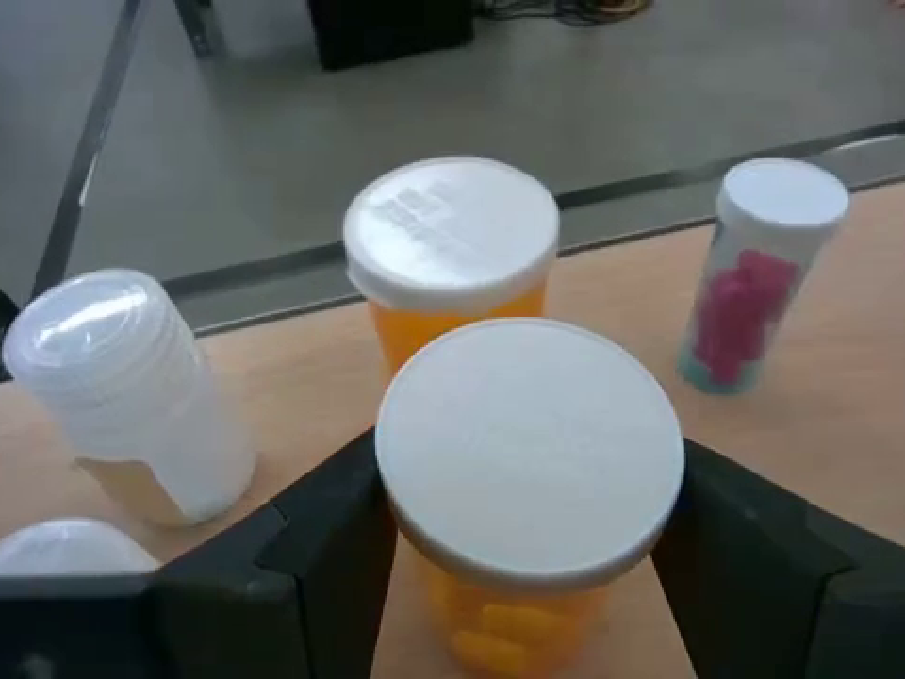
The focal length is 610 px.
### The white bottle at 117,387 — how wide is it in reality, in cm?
I'd estimate 3.5 cm.

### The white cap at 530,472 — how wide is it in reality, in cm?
I'd estimate 4.4 cm.

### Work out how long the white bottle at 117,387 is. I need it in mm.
I make the white bottle at 117,387 about 67 mm.

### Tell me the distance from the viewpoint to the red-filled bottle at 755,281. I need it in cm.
Looks like 14.2 cm.

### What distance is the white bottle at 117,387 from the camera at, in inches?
It's about 4.7 in away.

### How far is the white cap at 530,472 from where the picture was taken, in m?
0.086 m, roughly.

